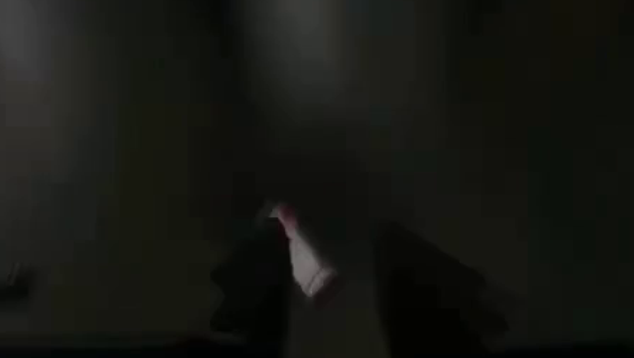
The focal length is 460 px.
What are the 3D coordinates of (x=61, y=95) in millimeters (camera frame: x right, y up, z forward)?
(-157, 51, 268)

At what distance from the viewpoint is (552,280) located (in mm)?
189

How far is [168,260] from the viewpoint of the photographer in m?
0.201

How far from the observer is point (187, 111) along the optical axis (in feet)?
0.834

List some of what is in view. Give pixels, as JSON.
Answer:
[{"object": "battery", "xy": [299, 255]}]

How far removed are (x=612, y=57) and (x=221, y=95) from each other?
219 millimetres

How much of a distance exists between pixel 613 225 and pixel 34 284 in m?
0.251

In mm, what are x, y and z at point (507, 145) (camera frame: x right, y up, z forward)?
(92, 17, 231)

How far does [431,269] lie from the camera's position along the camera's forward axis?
3.13 inches

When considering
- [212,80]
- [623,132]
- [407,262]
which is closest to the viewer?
[407,262]

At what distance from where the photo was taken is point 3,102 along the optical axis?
26.8 centimetres

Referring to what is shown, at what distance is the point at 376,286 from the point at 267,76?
0.464 feet

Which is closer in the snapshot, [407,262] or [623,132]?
[407,262]

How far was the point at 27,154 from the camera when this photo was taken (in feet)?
0.793

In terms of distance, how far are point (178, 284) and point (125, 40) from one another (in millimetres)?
188

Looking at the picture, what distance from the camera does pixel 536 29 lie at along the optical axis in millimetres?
281

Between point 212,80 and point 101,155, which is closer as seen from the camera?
point 101,155

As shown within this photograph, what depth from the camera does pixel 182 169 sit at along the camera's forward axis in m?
0.230
